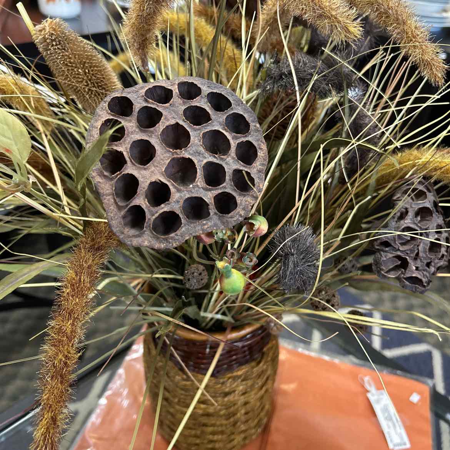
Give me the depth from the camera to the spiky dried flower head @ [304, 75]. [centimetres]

I'd estimate 52.5 cm.

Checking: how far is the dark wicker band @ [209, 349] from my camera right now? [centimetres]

It's about 59.3 cm away.

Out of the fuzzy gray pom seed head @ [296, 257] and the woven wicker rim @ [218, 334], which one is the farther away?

The woven wicker rim, I'd say.

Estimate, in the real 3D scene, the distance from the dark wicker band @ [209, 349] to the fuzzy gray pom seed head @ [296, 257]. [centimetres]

roughly 15.2 cm

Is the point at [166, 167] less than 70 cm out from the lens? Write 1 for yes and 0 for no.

1

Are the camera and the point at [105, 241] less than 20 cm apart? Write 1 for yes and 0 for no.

0

